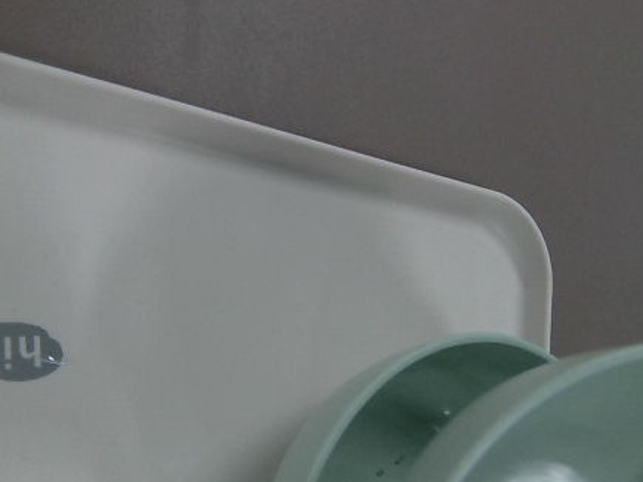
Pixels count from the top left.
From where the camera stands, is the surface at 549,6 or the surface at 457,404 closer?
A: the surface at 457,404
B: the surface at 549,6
A
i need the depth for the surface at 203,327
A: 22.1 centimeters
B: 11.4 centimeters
A
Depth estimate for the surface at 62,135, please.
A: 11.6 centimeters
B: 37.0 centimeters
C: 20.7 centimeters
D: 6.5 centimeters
C
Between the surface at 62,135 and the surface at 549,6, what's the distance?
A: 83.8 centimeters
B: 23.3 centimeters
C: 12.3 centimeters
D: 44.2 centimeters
B
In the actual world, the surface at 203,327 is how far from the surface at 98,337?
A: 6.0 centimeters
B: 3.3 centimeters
B
